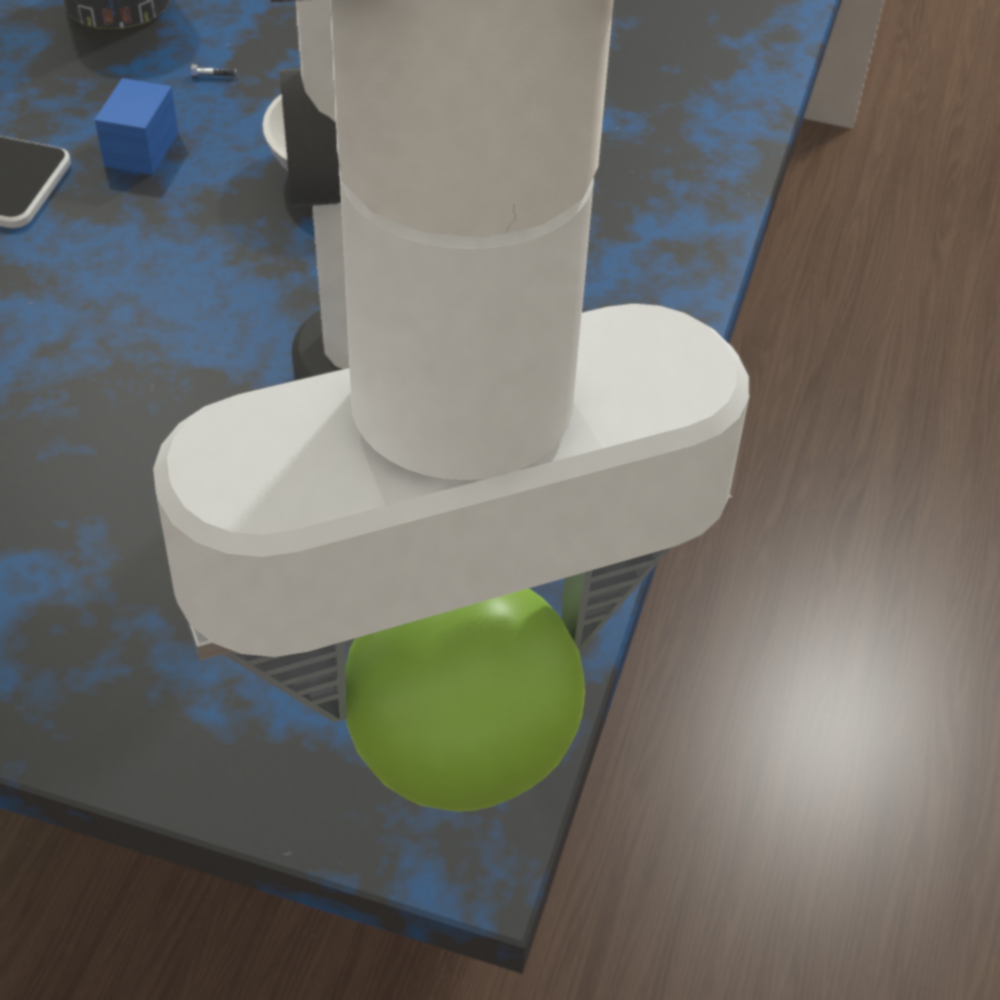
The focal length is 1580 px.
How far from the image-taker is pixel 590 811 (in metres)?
1.41

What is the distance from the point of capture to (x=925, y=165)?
203.5cm

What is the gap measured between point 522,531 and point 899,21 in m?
2.10

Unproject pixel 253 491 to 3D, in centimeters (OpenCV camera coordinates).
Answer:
(-5.1, -0.2, 32.6)

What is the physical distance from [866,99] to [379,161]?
1.98 meters

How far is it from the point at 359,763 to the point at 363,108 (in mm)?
497

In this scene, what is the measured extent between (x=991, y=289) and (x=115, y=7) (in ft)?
3.83

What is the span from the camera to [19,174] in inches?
38.81

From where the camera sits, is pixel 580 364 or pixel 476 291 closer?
pixel 476 291

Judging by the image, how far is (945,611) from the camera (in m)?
1.57

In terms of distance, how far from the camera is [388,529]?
32.5 cm

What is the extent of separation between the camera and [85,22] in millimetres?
1099

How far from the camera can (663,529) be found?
1.184ft

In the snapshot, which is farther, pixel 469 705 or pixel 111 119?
pixel 111 119

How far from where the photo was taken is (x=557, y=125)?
270mm

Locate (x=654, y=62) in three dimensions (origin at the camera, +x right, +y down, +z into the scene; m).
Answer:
(0.107, -0.304, 1.097)

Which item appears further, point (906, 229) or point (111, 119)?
point (906, 229)

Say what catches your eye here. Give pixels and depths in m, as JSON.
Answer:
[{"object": "block", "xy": [137, 126], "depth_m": 0.976}]
